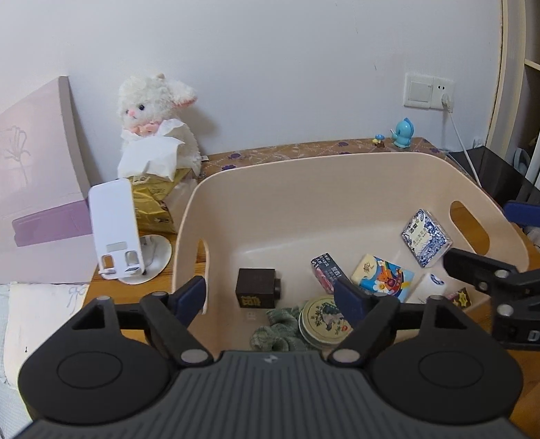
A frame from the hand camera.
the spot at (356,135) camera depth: 58.4cm
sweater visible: N
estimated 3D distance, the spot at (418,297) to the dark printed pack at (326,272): 10.8cm
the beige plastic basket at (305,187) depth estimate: 29.0cm
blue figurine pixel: (403,133)
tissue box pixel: (153,197)
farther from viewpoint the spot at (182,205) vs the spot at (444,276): the spot at (182,205)
